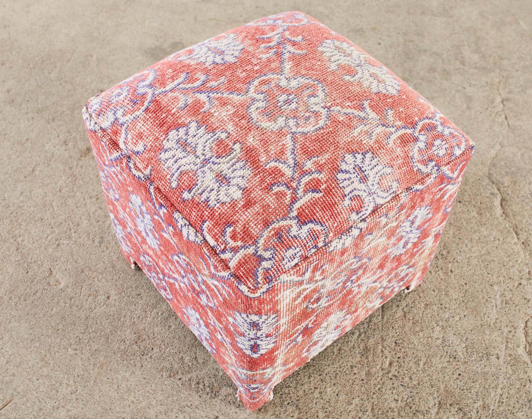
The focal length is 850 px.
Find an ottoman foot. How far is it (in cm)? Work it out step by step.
Location: (254, 401)
Edge pixels: (237, 398), (273, 397)
Span in pixels = √((273 − 237)² + (398 − 397)²) = 36 px
Actual span ≈ 6.2 cm
Depth = focal length × actual span / span in pixels = 850 × 6.2 / 36 = 146.4 cm
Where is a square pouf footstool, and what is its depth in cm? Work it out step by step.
Location: (274, 190)
Edge pixels: (85, 107), (431, 256)
Span in pixels = √((431 − 85)² + (256 − 107)²) = 377 px
Actual span ≈ 58.1 cm
Depth = focal length × actual span / span in pixels = 850 × 58.1 / 377 = 131.0 cm
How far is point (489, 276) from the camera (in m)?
1.700
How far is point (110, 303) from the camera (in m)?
1.641
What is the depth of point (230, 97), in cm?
132.1
